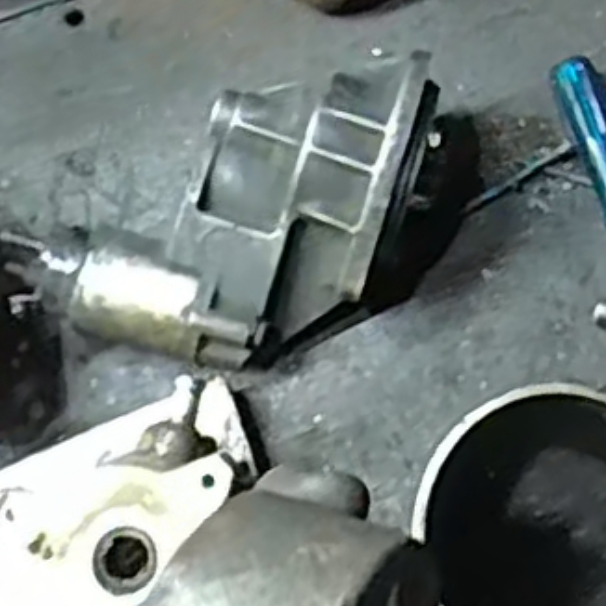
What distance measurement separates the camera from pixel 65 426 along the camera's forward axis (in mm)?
588

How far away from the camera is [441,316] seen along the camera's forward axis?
0.57 meters

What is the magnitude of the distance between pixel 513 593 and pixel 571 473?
0.208 feet

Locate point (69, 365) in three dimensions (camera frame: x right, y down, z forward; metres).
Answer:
(-0.118, 0.030, 0.597)

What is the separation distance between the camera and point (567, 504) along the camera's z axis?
20.80 inches

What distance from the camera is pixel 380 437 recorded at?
1.815ft

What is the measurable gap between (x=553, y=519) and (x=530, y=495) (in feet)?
0.05

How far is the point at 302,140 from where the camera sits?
51.2cm

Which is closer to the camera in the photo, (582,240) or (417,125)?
(417,125)

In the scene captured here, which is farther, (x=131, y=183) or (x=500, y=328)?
(x=131, y=183)

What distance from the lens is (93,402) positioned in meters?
0.59

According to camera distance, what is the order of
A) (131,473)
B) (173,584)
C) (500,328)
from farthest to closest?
(500,328) → (131,473) → (173,584)

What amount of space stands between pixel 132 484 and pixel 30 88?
0.972 feet

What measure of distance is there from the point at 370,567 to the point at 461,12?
0.48 meters

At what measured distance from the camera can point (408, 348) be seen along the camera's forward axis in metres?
0.56

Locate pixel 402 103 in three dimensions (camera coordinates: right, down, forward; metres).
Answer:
(0.045, -0.091, 0.489)

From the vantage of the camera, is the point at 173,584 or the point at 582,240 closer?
the point at 173,584

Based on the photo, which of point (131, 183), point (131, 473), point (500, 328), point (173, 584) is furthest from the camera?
point (131, 183)

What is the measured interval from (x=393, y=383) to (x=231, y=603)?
35.5cm

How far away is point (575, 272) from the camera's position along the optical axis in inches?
21.95

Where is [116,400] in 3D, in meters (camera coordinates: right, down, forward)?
(-0.093, 0.048, 0.592)
